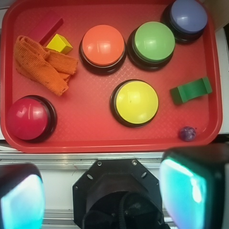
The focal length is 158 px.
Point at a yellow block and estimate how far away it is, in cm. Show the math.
Position in the image: (59, 44)
Edges: (51, 39), (68, 52)
Apparent size = sqrt((68 - 51)**2 + (52 - 39)**2) = 21 px
Actual size ~ 3.6 cm
Distance from the camera = focal length * actual size / apparent size = 158 * 3.6 / 21 = 27.1 cm
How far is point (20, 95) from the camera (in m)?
0.290
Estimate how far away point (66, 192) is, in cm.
29.0
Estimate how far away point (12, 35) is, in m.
0.285
